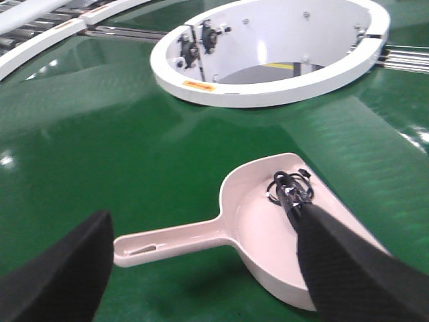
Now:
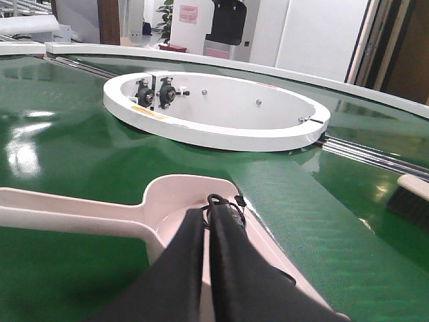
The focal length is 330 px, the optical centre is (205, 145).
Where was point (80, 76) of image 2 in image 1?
[124, 47]
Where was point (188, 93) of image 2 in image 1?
[230, 29]
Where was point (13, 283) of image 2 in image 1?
[146, 287]
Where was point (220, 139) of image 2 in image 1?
[273, 96]
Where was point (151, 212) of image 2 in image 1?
[229, 207]
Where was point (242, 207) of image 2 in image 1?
[308, 177]
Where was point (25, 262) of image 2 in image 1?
[148, 267]
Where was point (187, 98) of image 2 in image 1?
[230, 35]
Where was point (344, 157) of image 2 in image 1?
[411, 73]
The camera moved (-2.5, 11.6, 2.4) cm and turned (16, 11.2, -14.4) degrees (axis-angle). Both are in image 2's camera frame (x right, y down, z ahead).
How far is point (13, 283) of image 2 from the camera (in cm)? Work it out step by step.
In image 1: (146, 287)
Lens distortion: small
Without the rotation = (146, 287) rotated by (-16, -11.2, 14.4) degrees = (1, 396)
Parallax in y = 396 − 283 = 113 px
Pixels from centre = 396 − 145 = 251 px
Depth = (focal length × move down − pixels from centre × move ahead) / parallax = (330 × 11.6 − 251 × 2.4) / 113 = (3828 − 602.4) / 113 = 3225.6 / 113 = 28.5 cm
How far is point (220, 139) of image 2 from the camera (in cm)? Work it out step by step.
In image 1: (273, 96)
Lens distortion: small
Without the rotation = (273, 96) rotated by (-16, -11.2, 14.4) degrees = (206, 198)
Parallax in y = 198 − 139 = 59 px
Pixels from centre = 198 − 145 = 53 px
Depth = (focal length × move down − pixels from centre × move ahead) / parallax = (330 × 11.6 − 53 × 2.4) / 59 = (3828 − 127.2) / 59 = 3700.8 / 59 = 62.7 cm
